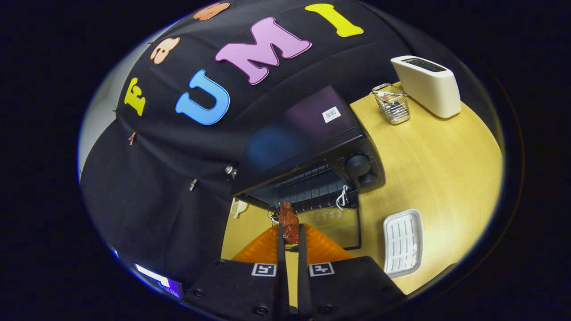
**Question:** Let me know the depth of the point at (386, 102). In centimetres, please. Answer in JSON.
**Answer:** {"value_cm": 29}

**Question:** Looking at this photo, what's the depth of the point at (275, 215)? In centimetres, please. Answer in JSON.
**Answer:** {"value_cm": 39}

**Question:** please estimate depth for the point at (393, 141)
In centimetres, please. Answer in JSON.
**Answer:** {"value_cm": 31}

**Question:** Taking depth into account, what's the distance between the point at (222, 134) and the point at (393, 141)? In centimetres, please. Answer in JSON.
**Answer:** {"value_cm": 80}

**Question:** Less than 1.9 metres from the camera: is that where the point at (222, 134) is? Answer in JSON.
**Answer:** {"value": true}

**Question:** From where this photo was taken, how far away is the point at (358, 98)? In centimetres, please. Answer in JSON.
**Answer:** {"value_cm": 56}

